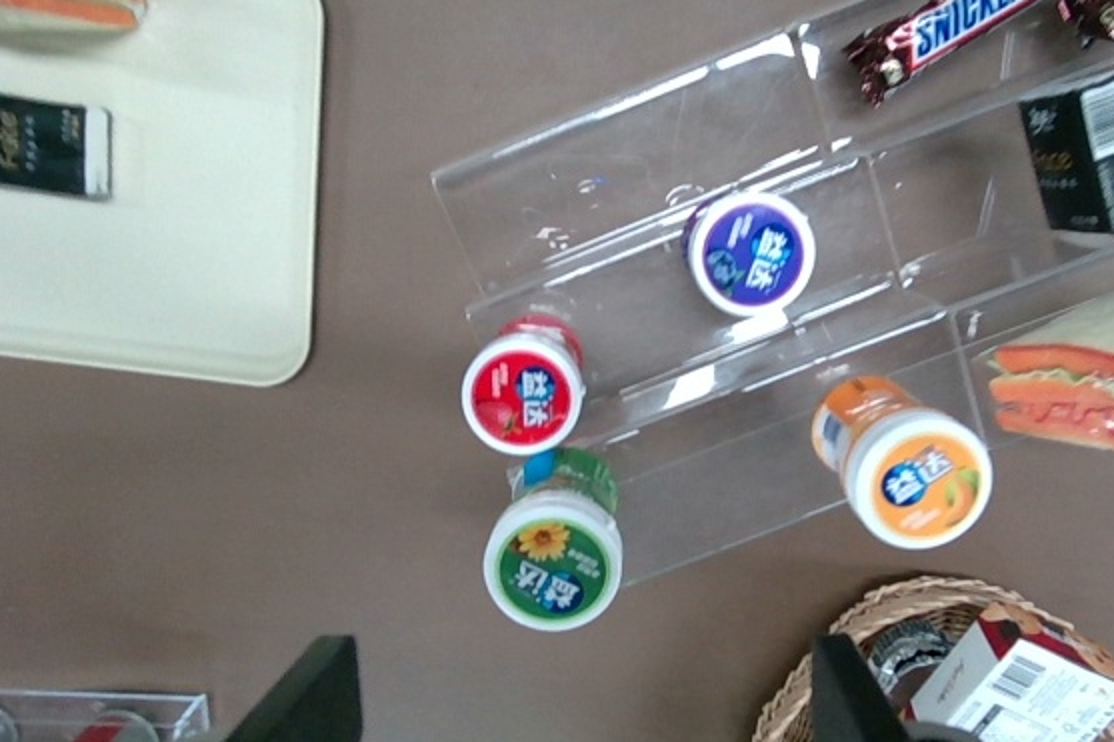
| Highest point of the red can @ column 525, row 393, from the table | 7 inches |
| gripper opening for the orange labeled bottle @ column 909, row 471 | 2 inches |
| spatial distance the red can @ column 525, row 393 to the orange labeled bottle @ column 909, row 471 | 7 inches |
